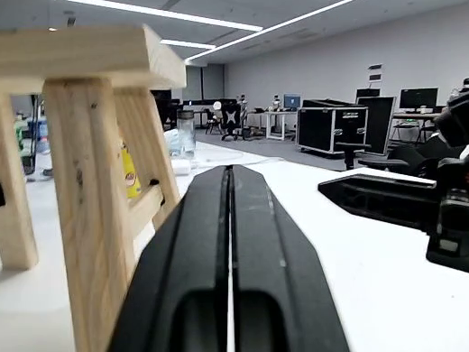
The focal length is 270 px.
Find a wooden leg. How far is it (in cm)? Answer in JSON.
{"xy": [88, 169], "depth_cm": 15.1}
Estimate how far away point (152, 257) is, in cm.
6.2
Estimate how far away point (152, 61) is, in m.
0.134
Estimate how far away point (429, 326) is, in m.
0.234
